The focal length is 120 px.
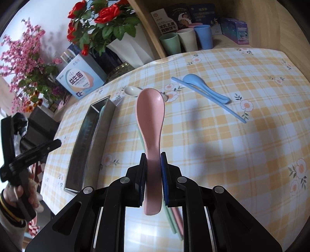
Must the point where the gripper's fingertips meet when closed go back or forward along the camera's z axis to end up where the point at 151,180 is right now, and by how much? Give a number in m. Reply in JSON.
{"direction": "back", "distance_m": 0.027}

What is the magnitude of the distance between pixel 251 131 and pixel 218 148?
0.235ft

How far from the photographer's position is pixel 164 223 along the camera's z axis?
0.141 metres

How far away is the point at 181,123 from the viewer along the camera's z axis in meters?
0.226

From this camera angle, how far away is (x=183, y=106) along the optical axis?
0.246 m

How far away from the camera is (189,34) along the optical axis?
0.322 meters

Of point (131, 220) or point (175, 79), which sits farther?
point (175, 79)

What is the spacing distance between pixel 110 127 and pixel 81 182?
0.173 m

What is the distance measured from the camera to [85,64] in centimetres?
47.5

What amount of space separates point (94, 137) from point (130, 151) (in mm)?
96

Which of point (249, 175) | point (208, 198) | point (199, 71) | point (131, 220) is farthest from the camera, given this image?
point (199, 71)

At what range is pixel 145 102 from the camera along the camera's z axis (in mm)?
146

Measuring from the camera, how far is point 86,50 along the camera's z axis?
0.336 meters

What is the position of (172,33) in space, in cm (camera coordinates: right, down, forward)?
(7.5, -36.1, 34.7)

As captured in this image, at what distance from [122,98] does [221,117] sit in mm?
294

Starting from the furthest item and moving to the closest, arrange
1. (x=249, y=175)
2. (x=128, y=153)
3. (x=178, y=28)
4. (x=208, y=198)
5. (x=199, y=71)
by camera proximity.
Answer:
1. (x=178, y=28)
2. (x=199, y=71)
3. (x=128, y=153)
4. (x=249, y=175)
5. (x=208, y=198)

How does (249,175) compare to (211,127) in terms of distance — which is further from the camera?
(211,127)

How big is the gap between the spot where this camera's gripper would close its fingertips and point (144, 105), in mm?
67

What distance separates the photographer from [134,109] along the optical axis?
0.308 m

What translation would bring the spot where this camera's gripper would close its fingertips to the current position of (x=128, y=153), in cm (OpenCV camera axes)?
(-5.2, 1.5, 11.2)

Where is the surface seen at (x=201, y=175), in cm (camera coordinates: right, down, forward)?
(7.4, 7.1, 16.2)

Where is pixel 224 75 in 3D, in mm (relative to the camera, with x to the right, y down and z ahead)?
(181, -136, 244)

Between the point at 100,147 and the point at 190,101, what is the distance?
234mm

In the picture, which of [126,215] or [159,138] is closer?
[159,138]

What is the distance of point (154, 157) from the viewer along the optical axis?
11.5cm

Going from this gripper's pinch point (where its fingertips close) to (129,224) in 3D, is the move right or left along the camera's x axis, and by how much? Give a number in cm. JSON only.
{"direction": "left", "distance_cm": 4.3}

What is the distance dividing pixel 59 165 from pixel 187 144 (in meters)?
0.467
